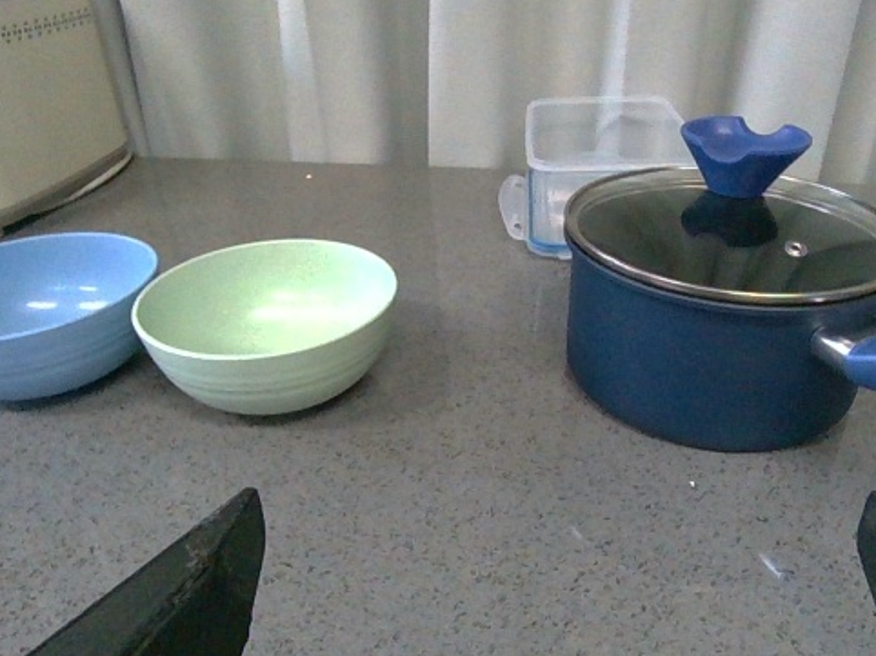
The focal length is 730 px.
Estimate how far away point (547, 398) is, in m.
0.39
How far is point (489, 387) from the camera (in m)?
0.40
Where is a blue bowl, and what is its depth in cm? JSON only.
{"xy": [40, 337], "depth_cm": 34.5}
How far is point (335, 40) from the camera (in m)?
0.69
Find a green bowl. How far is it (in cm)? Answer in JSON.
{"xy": [266, 328], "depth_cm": 43.0}
